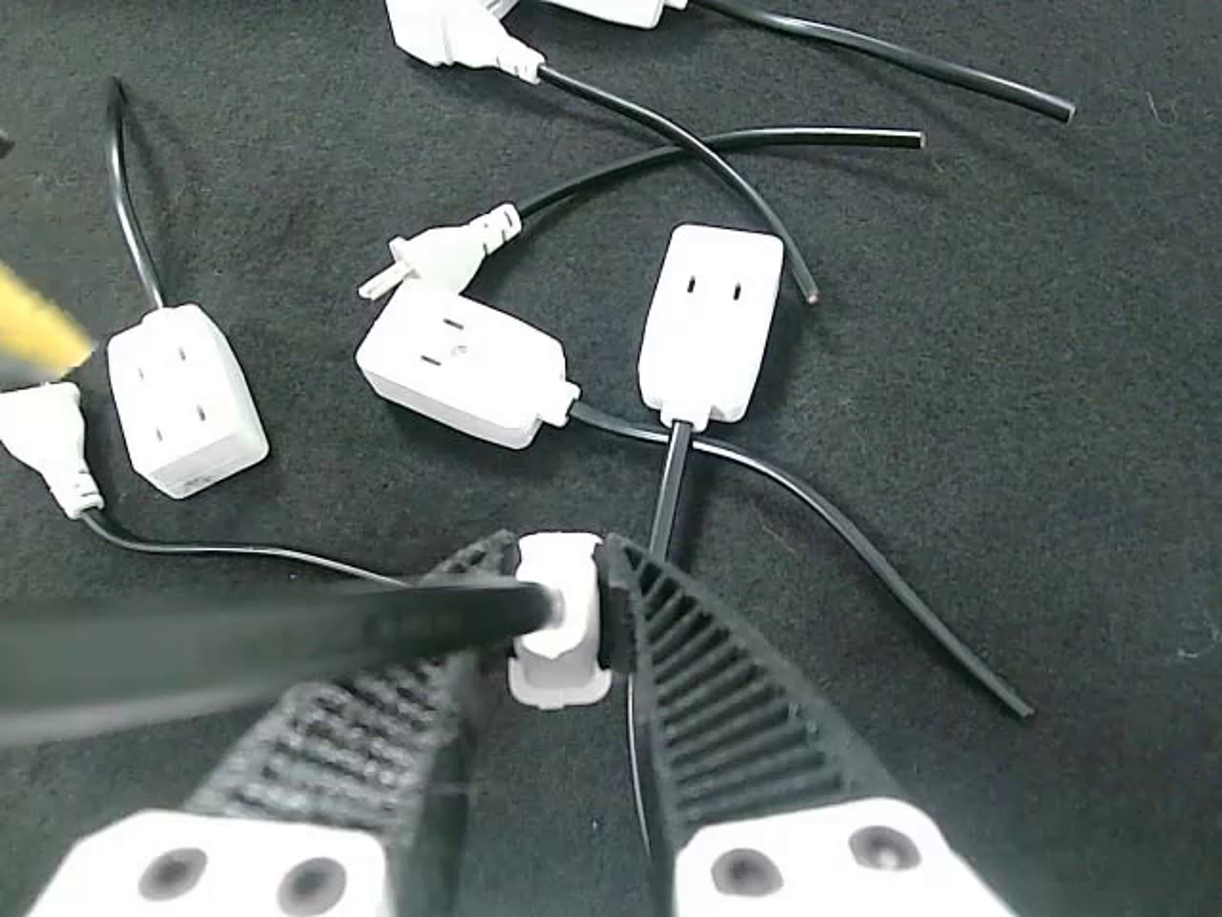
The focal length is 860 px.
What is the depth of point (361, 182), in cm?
27.4
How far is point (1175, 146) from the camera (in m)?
0.241
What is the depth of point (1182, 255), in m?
0.227
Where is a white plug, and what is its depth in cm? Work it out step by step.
Pixel: (564, 631)
Edges: (548, 534), (562, 708)
Size in the image = √((562 − 548)² + (708 − 534)²) = 175 px
Real size ≈ 2.6 cm
Distance = focal length × real size ÷ size in the image = 860 × 2.6 ÷ 175 = 12.8 cm
